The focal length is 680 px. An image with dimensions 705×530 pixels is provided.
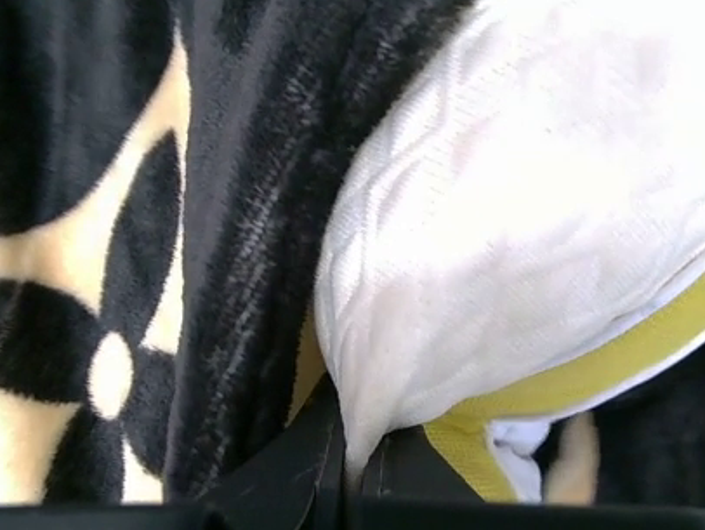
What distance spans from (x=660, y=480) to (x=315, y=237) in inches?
10.95

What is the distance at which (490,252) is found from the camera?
103mm

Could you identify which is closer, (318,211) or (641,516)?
(641,516)

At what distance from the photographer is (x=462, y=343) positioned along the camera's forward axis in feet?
0.347

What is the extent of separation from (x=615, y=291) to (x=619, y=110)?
29 mm

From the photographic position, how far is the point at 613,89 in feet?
0.353

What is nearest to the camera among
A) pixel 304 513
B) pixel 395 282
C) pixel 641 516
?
pixel 641 516

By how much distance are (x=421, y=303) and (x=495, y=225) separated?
1.6cm

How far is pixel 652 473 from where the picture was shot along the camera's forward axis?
0.320 meters

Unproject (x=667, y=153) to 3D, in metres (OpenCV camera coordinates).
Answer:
(0.051, -0.018, 0.108)

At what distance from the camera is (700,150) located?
0.359ft

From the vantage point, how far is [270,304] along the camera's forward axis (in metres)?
0.120

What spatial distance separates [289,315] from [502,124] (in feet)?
0.157

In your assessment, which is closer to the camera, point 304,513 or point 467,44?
point 304,513

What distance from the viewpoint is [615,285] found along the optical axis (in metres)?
0.108

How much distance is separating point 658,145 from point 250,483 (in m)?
0.081

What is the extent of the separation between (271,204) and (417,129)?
3.0 centimetres

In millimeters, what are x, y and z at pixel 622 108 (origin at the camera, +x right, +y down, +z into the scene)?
(43, -25, 108)

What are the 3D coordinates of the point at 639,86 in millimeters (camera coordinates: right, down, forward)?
(46, -28, 108)

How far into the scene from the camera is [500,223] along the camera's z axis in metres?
0.103

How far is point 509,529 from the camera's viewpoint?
0.032 metres

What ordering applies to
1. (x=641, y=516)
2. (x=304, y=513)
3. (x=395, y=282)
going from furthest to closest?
(x=395, y=282)
(x=304, y=513)
(x=641, y=516)
